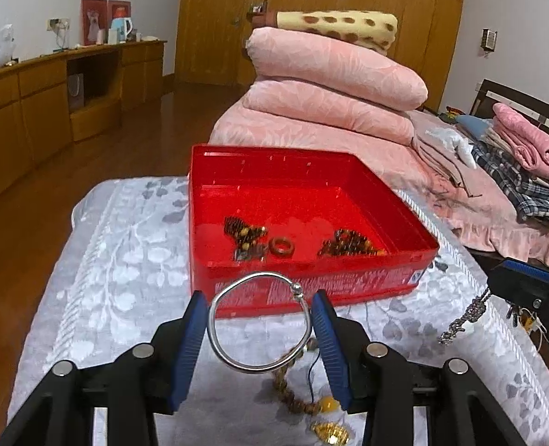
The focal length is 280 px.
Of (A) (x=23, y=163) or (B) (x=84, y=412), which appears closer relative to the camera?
(B) (x=84, y=412)

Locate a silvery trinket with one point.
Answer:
(465, 318)

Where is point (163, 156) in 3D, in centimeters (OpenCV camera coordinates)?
(-63.3, -38.1, 150.3)

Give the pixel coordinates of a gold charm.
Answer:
(331, 433)

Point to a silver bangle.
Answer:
(259, 322)

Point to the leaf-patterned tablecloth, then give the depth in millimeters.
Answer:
(112, 260), 255 millimeters

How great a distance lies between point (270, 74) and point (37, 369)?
0.989 meters

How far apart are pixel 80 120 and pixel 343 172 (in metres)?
1.709

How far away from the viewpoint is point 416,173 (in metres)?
0.797

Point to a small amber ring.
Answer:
(283, 247)

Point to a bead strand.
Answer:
[295,402]

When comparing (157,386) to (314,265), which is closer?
(157,386)

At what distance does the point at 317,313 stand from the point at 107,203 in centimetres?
33.0

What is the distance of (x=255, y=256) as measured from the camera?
28.3 centimetres

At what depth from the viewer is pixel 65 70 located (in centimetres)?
111.3

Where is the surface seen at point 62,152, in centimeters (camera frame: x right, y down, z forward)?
(-129.0, -43.5, 134.5)

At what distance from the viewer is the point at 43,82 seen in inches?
38.60

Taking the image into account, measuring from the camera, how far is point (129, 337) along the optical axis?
0.195 metres

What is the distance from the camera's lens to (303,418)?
0.559 ft

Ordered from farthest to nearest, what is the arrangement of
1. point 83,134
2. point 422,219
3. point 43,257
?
point 83,134 > point 43,257 > point 422,219

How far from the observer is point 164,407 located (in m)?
0.060

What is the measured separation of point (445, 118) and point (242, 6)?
272.1 cm

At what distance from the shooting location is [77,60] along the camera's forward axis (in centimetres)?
132.6
